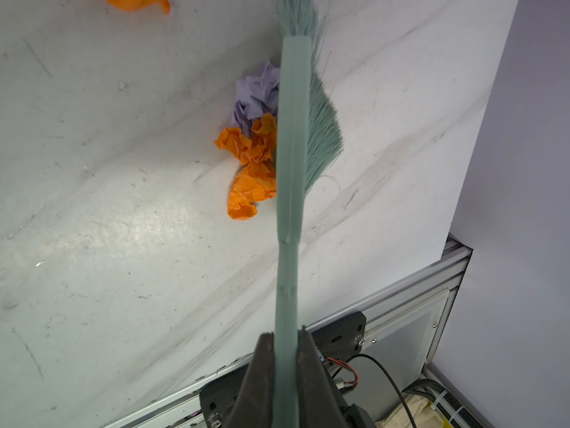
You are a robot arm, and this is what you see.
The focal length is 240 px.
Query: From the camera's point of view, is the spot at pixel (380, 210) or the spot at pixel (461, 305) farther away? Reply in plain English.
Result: Measured from the camera, the farther of the spot at pixel (461, 305) and the spot at pixel (380, 210) is the spot at pixel (461, 305).
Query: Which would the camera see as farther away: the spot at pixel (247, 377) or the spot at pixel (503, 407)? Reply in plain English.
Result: Of the spot at pixel (247, 377) and the spot at pixel (503, 407), the more remote from the camera is the spot at pixel (503, 407).
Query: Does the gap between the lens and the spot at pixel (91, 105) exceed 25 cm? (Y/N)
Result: N
